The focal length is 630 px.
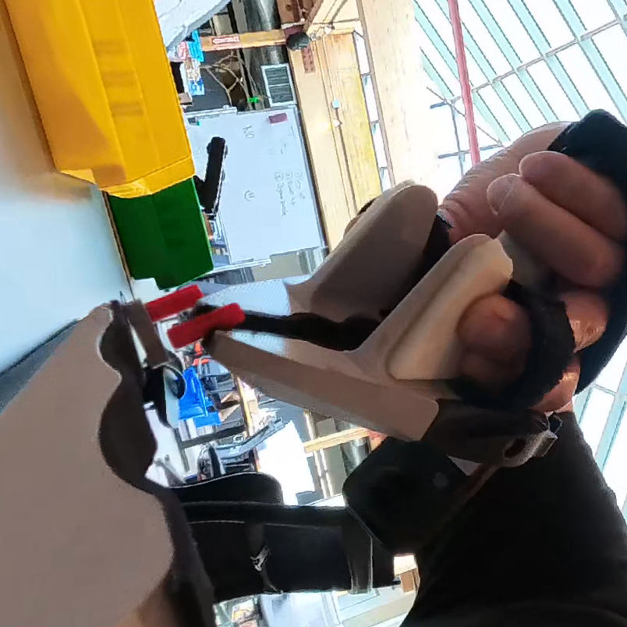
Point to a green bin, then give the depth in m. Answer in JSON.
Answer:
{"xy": [166, 232], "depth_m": 0.881}

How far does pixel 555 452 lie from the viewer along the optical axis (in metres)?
0.368

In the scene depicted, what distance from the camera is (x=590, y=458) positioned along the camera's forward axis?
379 mm

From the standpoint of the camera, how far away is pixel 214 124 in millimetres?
4028

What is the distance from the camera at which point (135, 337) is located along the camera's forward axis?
0.142 meters

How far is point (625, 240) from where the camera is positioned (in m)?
0.186

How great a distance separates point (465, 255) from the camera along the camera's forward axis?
15.6cm

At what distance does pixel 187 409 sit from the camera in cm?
318.7
